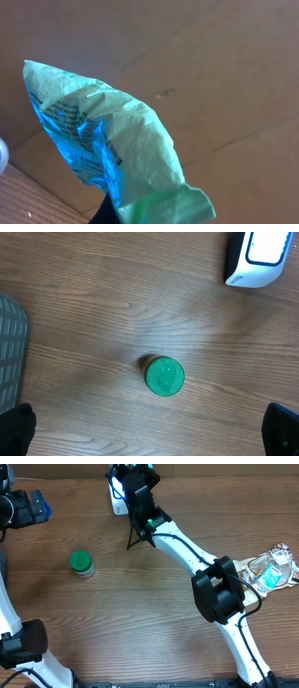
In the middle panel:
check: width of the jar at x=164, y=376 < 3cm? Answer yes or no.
No.
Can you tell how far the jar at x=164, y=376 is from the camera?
33.4cm.
